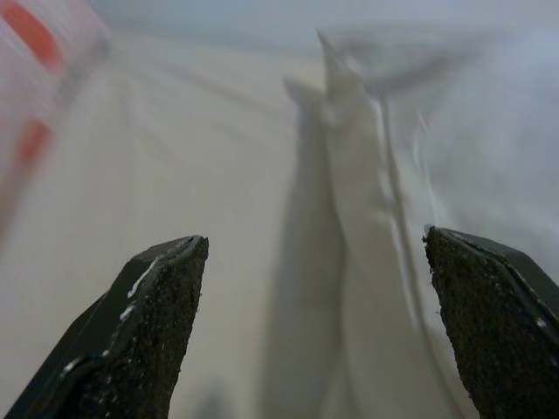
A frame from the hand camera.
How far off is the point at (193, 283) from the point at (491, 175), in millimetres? About 149 mm
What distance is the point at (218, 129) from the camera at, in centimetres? About 41 cm
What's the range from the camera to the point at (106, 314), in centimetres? About 6 cm
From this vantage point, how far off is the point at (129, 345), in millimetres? About 60 mm
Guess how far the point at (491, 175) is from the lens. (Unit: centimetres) About 17 cm
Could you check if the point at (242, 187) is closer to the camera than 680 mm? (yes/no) Yes
